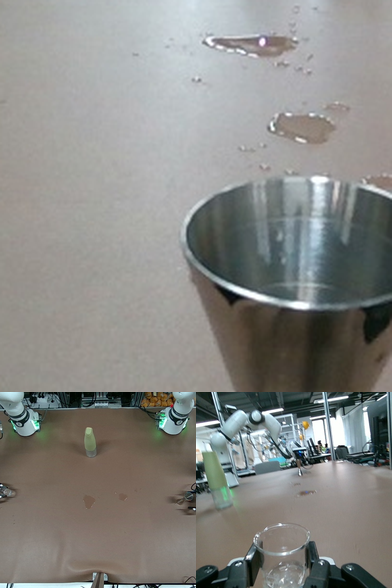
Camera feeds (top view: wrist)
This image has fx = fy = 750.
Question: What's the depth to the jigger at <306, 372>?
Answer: 12.7 cm.

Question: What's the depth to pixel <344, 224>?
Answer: 15.1 cm.

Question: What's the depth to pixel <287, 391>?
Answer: 13.1 cm.

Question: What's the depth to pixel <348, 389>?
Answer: 13.2 cm.

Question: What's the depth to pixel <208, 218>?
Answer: 14.7 cm.

